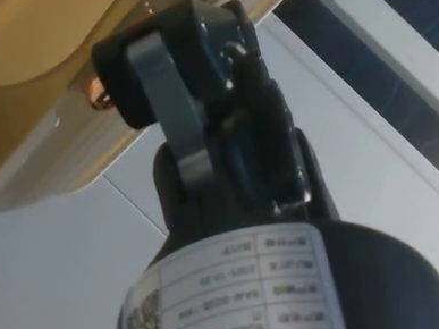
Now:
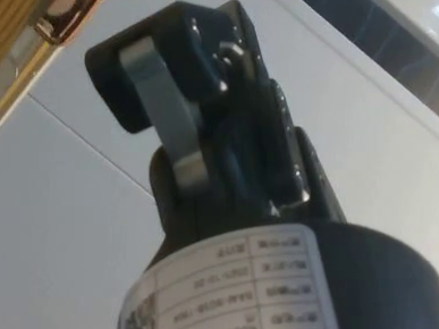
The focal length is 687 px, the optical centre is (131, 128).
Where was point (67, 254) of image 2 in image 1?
[92, 298]
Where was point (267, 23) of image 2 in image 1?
[300, 90]
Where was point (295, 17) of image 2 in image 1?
[327, 87]
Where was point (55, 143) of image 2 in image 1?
[89, 189]
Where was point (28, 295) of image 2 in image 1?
out of view
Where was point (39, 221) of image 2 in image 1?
[67, 263]
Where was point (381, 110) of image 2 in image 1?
[406, 182]
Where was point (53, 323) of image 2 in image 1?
out of view
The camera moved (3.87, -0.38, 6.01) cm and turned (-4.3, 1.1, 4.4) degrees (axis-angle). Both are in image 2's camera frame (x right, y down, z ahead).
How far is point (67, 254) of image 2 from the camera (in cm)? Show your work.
In image 1: (92, 298)
Lens distortion: small
Without the rotation = (92, 298) rotated by (4.3, -1.1, -4.4) degrees = (90, 247)
Parallax in x = 90 - 67 = 23 px
Pixels from centre = 90 - 131 = -41 px
Depth = (focal length * move right - pixels from centre * move ahead) / parallax = (687 * 3.87 - (-41) * 6.01) / 23 = (2658.69 - (-246.41)) / 23 = 2905.1 / 23 = 126.3 cm
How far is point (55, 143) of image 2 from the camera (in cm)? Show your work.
In image 1: (89, 189)
Lens distortion: small
Without the rotation = (89, 189) rotated by (4.3, -1.1, -4.4) degrees = (79, 141)
Parallax in x = 79 - 55 = 24 px
Pixels from centre = 79 - 131 = -52 px
Depth = (focal length * move right - pixels from centre * move ahead) / parallax = (687 * 3.87 - (-52) * 6.01) / 24 = (2658.69 - (-312.52)) / 24 = 2971.21 / 24 = 123.8 cm
